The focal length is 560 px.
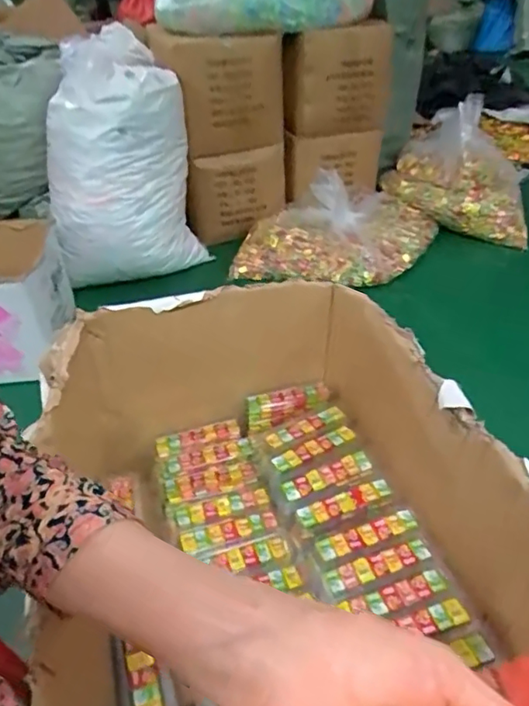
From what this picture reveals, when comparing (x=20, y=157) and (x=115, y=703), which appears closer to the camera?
(x=115, y=703)

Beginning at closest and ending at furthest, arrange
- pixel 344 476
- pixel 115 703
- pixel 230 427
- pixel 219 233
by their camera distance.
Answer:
1. pixel 115 703
2. pixel 344 476
3. pixel 230 427
4. pixel 219 233

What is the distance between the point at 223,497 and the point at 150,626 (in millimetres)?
483

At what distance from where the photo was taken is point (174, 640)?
248 millimetres

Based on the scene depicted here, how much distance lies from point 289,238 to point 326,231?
159mm

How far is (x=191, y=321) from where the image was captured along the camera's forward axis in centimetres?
89.1

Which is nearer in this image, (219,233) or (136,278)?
(136,278)

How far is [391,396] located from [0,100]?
1.581 meters

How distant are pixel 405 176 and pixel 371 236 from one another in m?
0.482

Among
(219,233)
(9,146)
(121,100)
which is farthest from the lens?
(219,233)

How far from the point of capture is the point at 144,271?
183.0 centimetres

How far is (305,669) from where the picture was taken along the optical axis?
0.223 metres

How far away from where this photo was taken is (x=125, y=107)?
148.3cm

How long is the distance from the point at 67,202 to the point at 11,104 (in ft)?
1.084

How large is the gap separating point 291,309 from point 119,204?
1117 mm

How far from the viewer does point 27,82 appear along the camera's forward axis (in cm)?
166.0

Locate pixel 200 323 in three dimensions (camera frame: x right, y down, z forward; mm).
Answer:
(-101, -47, 889)

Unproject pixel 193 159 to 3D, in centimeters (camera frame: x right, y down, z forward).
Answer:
(-24.6, -67.1, 195.4)

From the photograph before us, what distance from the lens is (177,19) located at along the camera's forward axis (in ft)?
5.397

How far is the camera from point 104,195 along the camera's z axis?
1.687 m

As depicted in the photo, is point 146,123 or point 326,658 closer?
point 326,658

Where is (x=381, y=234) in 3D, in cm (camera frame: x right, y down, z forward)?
(42.0, -42.5, 202.6)

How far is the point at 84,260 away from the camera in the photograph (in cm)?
177.6
